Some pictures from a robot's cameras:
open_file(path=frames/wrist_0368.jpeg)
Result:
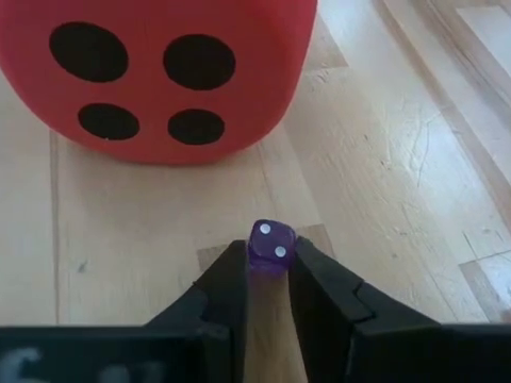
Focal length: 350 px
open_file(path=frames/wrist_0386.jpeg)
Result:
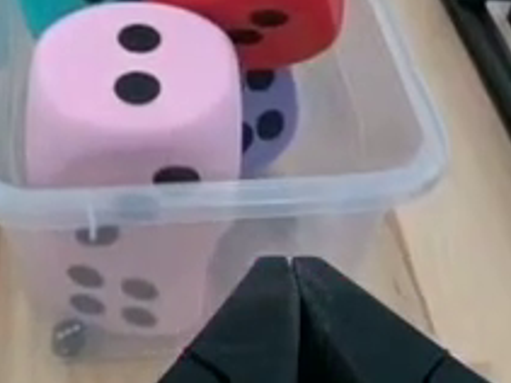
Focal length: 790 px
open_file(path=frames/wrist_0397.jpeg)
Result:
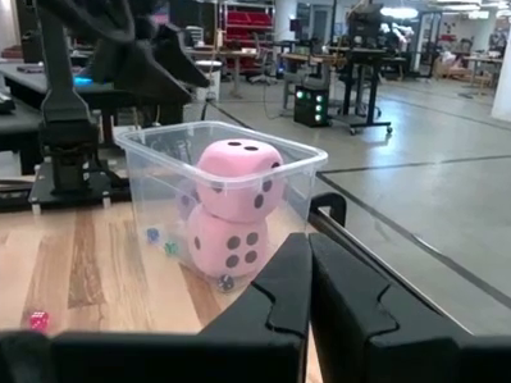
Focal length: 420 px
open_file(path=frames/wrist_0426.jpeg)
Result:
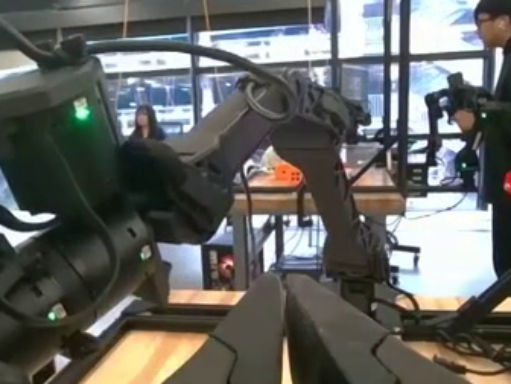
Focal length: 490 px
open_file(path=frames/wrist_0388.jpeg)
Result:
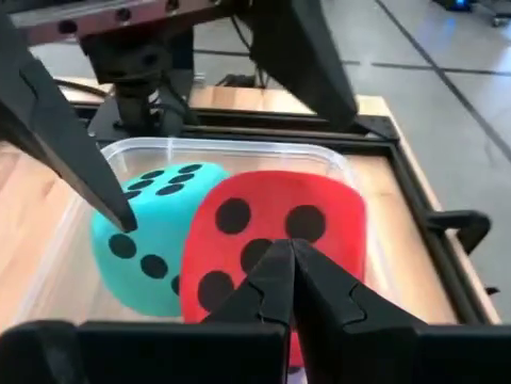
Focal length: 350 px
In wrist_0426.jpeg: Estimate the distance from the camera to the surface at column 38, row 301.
0.224 m
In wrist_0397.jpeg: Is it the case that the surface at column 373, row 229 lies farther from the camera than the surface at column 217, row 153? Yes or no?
Yes
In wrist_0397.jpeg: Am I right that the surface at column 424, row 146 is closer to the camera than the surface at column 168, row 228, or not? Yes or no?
No
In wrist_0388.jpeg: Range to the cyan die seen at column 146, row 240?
0.197 m
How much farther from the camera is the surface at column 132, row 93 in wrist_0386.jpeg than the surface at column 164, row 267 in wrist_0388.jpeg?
0.081 m
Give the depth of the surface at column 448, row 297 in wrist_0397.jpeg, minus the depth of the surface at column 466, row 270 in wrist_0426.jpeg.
-1.520 m
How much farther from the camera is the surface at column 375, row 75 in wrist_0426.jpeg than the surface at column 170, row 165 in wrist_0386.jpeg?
4.331 m
